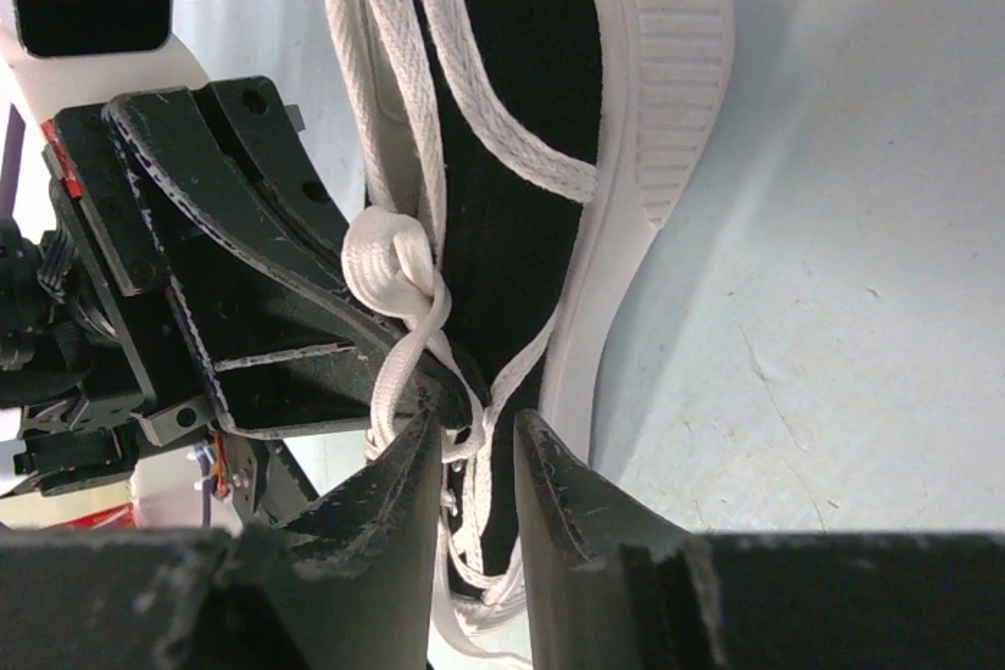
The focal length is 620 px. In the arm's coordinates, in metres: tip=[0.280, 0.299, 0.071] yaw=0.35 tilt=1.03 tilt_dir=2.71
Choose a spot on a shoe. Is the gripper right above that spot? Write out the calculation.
Shoe: at (538, 104)
Spot straight below the gripper: (562, 393)
Error right in the picture ≈ 0.017 m (measured in the arm's xy plane; from this camera angle, the point appears left of the landing spot)
Error up in the picture ≈ 0.070 m
Picture right, in the arm's axes = (cos(yaw), sin(yaw)) = (cos(0.35), sin(0.35)) = (0.939, 0.343)
Picture up, in the arm's axes = (-sin(yaw), cos(yaw)) = (-0.343, 0.939)
Move = error right × picture right + error up × picture up = 0.017 × (0.939, 0.343) + 0.070 × (-0.343, 0.939) = (-0.008, 0.072) m
New position = tip + move = (0.280, 0.299) + (-0.008, 0.072) = (0.272, 0.371) m
Distance to move = √((-0.008)² + 0.072²) = 0.072 m
Lined up (within 0.02 m)? 0.072 ≥ 0.02, so no
